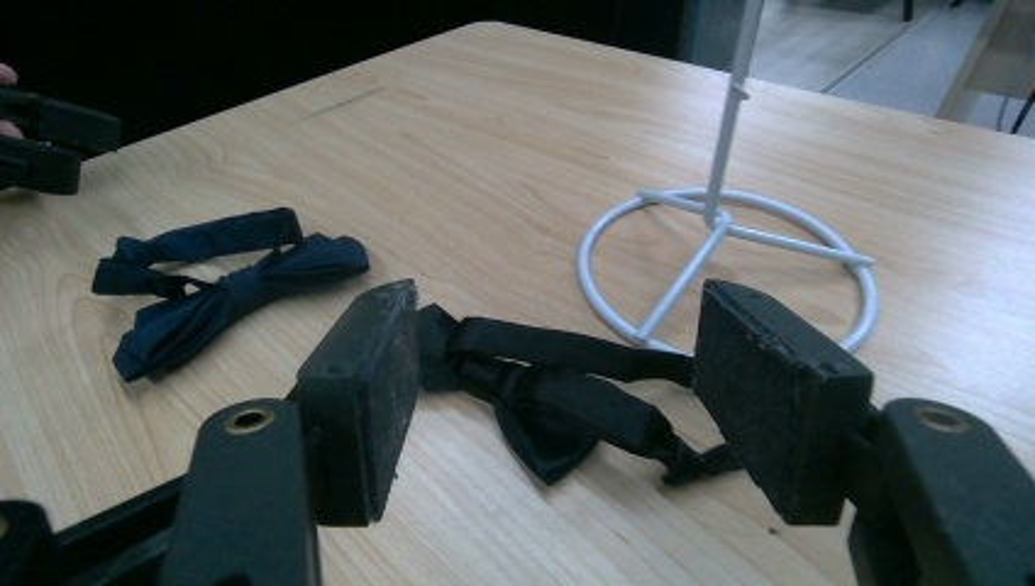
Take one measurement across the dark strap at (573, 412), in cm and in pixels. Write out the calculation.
Physical size ≈ 5.0 cm
Endpoints: (560, 477), (588, 338)
Apparent size = √((588 - 560)² + (477 - 338)²) = 142 px
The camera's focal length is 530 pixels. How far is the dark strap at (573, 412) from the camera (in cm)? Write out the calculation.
Depth = focal length × physical size / apparent size = 530 × 5.0 / 142 = 18.7 cm
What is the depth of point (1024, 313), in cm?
23.0
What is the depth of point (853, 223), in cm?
28.4
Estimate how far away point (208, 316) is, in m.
0.23
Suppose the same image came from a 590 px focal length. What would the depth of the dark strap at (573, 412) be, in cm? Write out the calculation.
Depth = focal length × physical size / apparent size = 590 × 5.0 / 142 = 20.8 cm
